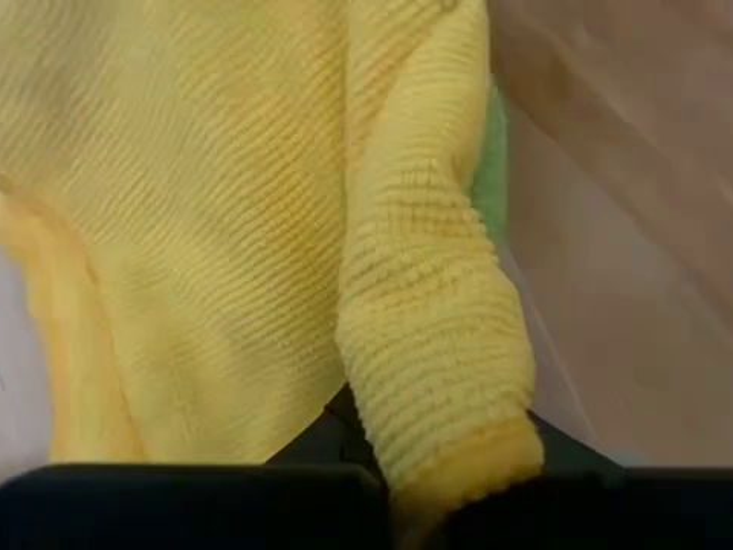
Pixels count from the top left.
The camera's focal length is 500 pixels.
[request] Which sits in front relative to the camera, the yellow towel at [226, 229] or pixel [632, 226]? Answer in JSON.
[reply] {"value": "pixel [632, 226]"}
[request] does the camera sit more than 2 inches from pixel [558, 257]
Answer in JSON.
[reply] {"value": true}
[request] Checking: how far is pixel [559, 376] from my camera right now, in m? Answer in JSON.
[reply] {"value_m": 0.113}
